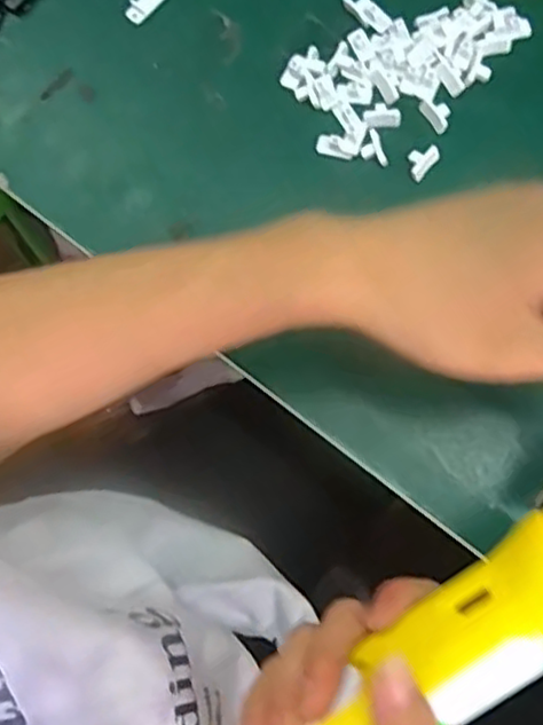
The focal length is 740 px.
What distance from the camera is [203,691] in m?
0.34

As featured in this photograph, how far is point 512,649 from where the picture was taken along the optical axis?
260 millimetres

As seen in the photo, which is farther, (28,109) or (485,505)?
(28,109)

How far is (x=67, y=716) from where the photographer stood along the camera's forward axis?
264mm

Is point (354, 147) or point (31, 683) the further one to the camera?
point (354, 147)

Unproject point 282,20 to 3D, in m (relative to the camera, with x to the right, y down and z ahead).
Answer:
(0.007, -0.201, 0.422)

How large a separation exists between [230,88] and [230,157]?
42mm

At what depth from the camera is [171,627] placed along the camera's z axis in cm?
33.1

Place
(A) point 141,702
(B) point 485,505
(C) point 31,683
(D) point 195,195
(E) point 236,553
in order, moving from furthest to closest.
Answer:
(E) point 236,553 → (D) point 195,195 → (B) point 485,505 → (A) point 141,702 → (C) point 31,683

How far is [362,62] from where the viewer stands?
0.41 metres

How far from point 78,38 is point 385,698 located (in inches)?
14.97

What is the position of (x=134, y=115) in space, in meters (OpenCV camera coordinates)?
(-0.075, -0.140, 0.419)

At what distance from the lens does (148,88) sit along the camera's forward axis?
0.42m

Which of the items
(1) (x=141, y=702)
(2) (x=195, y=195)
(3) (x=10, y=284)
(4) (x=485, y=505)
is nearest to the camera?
(1) (x=141, y=702)

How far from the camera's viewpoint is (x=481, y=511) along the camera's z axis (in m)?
0.36

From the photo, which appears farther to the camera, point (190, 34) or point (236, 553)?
point (236, 553)

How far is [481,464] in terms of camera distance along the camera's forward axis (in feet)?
1.21

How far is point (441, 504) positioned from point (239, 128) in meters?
0.23

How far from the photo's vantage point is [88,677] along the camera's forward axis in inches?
10.97

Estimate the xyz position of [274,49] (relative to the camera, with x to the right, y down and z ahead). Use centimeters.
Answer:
(0.3, -18.0, 41.6)

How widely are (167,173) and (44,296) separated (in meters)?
0.13

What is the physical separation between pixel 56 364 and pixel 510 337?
17.6 centimetres
